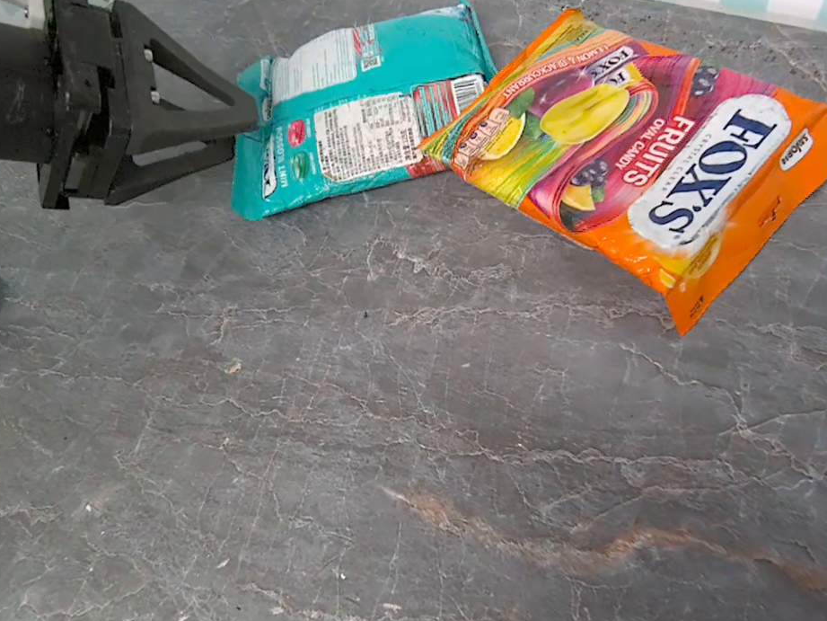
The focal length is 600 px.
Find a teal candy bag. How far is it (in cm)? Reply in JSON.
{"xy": [374, 85], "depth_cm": 36.4}
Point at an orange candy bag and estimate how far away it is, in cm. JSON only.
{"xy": [656, 153], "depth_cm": 29.9}
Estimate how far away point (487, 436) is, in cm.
26.5
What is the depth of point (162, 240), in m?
0.374
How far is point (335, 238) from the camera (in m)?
0.344
